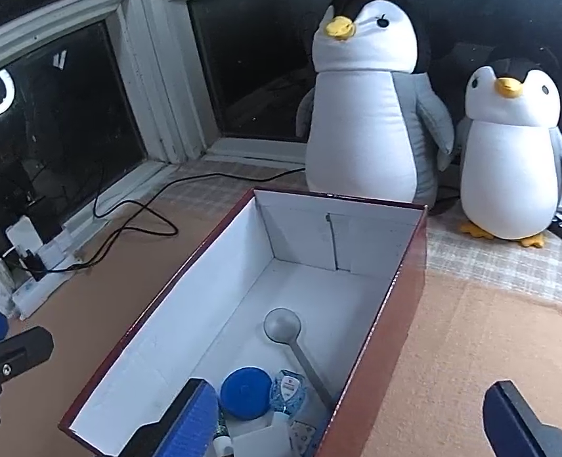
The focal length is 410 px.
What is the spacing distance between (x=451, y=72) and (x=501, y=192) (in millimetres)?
193

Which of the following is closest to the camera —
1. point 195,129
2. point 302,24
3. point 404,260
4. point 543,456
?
point 543,456

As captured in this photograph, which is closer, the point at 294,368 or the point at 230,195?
the point at 294,368

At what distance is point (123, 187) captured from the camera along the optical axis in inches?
29.69

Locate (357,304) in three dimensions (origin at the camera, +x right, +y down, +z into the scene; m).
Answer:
(0.080, 0.079, 0.416)

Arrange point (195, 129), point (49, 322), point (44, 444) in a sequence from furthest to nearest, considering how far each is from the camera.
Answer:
1. point (195, 129)
2. point (49, 322)
3. point (44, 444)

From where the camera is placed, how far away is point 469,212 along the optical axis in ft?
1.483

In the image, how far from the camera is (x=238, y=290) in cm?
44.6

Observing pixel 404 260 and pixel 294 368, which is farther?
pixel 294 368

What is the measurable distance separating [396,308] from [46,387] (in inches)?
16.58

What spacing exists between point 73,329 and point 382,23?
1.763 ft

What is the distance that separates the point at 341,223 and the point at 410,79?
7.36 inches

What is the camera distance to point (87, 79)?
0.661 metres

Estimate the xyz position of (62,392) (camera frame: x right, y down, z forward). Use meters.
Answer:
(-0.270, 0.181, 0.405)

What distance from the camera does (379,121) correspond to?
44.5 cm

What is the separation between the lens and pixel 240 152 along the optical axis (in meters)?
0.774

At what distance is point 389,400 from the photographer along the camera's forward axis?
318 mm

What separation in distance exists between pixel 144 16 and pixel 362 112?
0.483m

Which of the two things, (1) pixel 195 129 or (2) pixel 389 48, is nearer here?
(2) pixel 389 48

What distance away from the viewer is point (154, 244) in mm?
599

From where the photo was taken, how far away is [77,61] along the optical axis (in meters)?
0.631

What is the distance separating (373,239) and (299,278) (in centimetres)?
10.4

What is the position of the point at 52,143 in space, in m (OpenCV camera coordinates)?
(-0.412, -0.160, 0.633)
